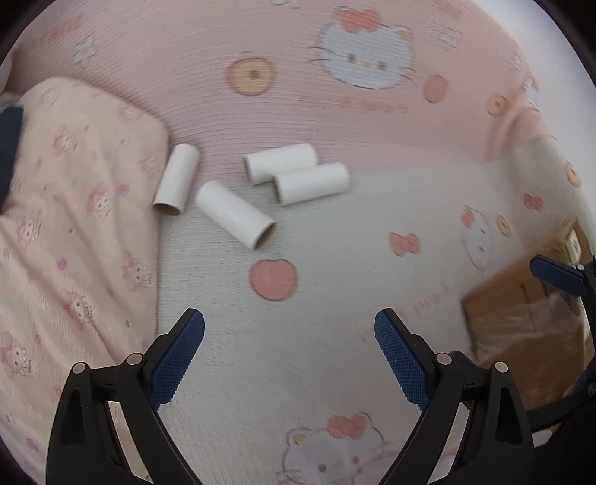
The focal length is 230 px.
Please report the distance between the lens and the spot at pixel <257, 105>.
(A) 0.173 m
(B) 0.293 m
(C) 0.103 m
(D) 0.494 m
(B) 0.293 m
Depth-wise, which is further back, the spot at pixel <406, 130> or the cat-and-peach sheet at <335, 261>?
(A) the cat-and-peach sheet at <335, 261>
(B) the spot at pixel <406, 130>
(B) the spot at pixel <406, 130>
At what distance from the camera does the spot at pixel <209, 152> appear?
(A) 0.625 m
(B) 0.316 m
(B) 0.316 m
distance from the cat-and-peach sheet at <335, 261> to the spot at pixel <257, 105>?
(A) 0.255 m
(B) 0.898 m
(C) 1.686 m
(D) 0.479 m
(A) 0.255 m
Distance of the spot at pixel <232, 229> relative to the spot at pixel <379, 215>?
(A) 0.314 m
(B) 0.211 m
(B) 0.211 m
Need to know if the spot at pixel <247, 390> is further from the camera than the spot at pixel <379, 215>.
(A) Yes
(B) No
(B) No
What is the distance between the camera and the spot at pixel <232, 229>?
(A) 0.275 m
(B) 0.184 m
(A) 0.275 m
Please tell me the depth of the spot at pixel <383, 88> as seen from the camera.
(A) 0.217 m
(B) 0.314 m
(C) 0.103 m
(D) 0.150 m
(B) 0.314 m
